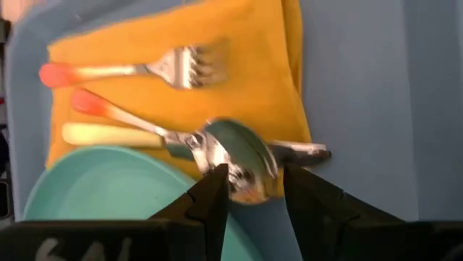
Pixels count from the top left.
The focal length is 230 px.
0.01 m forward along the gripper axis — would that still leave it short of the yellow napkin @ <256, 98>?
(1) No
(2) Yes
2
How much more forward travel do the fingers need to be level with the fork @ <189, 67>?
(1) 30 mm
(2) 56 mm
2
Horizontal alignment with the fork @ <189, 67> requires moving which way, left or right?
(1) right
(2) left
2
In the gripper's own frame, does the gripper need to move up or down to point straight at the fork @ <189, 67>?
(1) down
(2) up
2
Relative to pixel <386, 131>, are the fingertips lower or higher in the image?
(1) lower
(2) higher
1
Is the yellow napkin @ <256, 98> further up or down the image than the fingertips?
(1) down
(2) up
2
